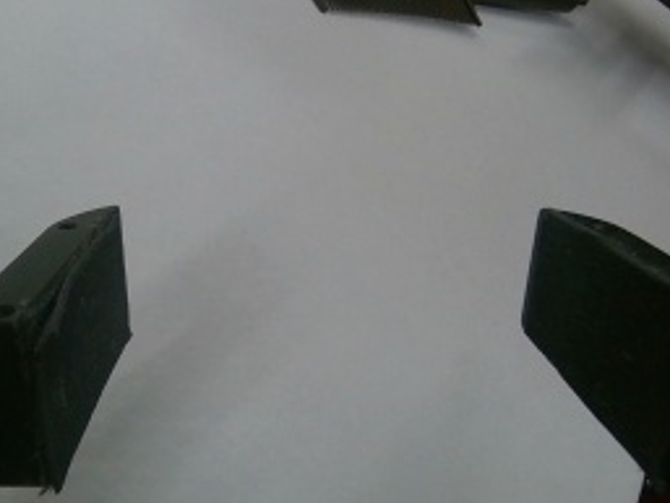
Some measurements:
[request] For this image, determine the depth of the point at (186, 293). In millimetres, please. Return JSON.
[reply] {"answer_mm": 156}
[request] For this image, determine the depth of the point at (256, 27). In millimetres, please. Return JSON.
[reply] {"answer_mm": 236}
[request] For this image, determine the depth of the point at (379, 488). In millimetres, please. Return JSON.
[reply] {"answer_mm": 155}
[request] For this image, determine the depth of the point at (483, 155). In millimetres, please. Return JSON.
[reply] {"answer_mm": 267}
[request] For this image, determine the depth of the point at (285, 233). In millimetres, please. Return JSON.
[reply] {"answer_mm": 185}
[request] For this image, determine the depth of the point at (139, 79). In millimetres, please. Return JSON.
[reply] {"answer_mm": 189}
